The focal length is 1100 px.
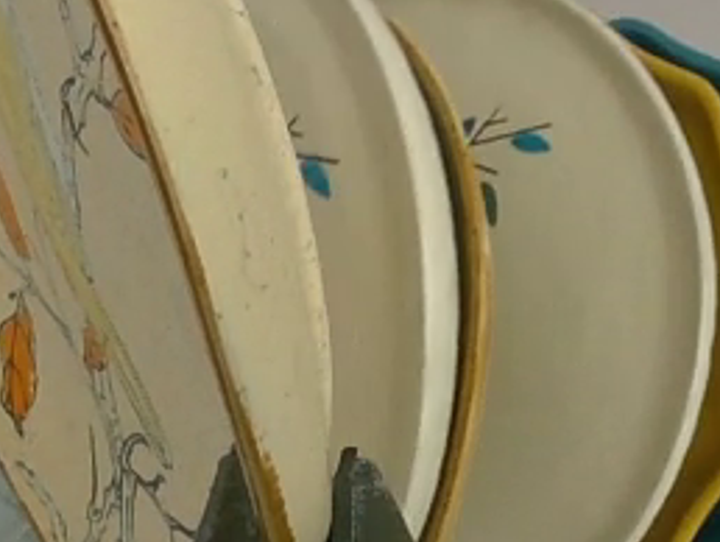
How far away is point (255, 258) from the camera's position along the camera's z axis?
10.6 centimetres

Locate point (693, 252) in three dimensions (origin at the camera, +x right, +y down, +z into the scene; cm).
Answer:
(8.1, -0.4, 26.7)

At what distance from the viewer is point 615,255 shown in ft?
0.925

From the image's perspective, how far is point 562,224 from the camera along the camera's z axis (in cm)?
29.4

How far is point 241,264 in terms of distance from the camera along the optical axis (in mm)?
105

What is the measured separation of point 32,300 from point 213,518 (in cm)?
7.7

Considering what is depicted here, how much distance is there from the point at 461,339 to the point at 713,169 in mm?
125

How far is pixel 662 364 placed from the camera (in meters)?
0.268

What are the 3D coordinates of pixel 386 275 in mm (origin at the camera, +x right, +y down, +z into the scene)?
(5, 1, 221)

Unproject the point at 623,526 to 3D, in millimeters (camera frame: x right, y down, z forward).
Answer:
(65, 63, 268)

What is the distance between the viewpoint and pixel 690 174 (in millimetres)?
271

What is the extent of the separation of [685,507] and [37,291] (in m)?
0.206

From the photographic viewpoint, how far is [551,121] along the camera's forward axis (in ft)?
0.988

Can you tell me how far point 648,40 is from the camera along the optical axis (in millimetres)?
355

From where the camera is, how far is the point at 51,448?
0.625 ft
